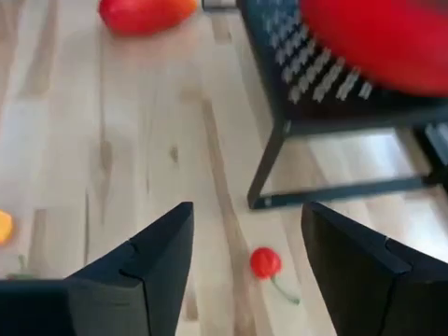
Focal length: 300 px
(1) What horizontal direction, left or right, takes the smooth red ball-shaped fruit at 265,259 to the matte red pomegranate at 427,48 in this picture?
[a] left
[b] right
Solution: [b] right
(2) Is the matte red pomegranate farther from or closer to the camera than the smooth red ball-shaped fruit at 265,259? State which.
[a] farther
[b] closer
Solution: [b] closer
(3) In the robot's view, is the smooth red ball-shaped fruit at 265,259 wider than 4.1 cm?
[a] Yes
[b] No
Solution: [b] No
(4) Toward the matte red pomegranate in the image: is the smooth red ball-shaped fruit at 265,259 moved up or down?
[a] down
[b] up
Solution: [b] up
